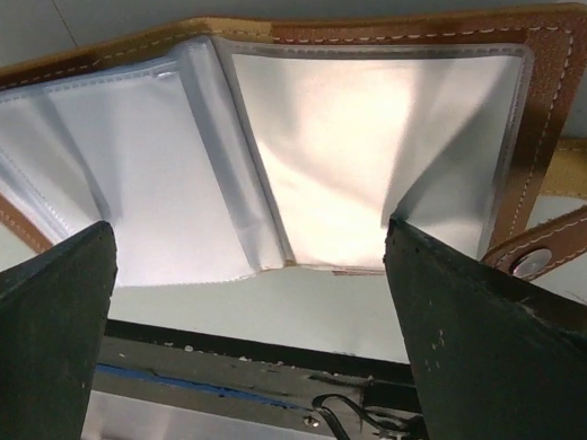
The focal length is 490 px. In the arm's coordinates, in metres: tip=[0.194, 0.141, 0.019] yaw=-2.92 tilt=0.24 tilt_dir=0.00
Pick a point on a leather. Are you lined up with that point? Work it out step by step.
Leather: at (552, 27)
Where the gripper would land: (250, 229)
Gap right in the image: about 0.055 m
Gap up in the image: about 0.076 m
Image right, in the arm's axes = (cos(yaw), sin(yaw)) = (cos(-2.92), sin(-2.92)) = (-0.976, -0.220)
Image up, in the arm's axes = (-sin(yaw), cos(yaw)) = (0.220, -0.976)
Move = gap right * image right + gap up * image up = 0.055 * (-0.976, -0.220) + 0.076 * (0.220, -0.976) = (-0.037, -0.086) m
Target = tip + move = (0.194, 0.141) + (-0.037, -0.086) = (0.157, 0.055) m
Length of the move = sqrt((-0.037)^2 + (-0.086)^2) = 0.094 m
Lined up (within 0.02 m)? 0.094 >= 0.02, so no
